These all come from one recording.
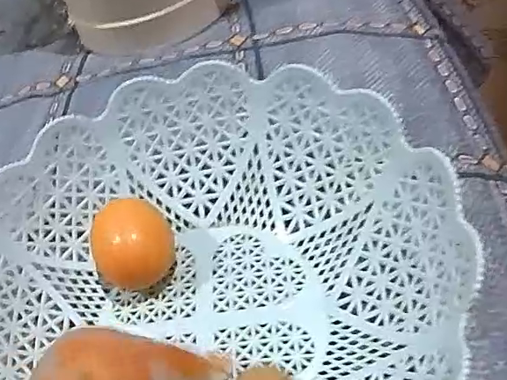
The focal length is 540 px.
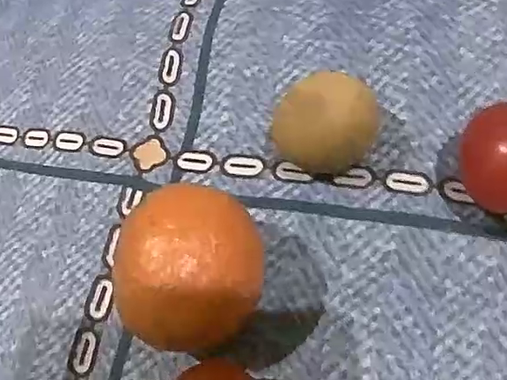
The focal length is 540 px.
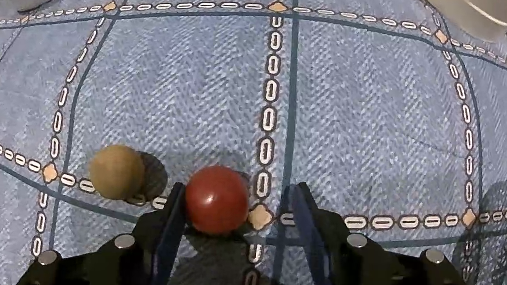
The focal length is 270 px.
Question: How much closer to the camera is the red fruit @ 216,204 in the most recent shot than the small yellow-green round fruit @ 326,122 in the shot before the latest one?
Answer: 28 mm

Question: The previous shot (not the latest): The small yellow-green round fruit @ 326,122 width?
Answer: 27 mm

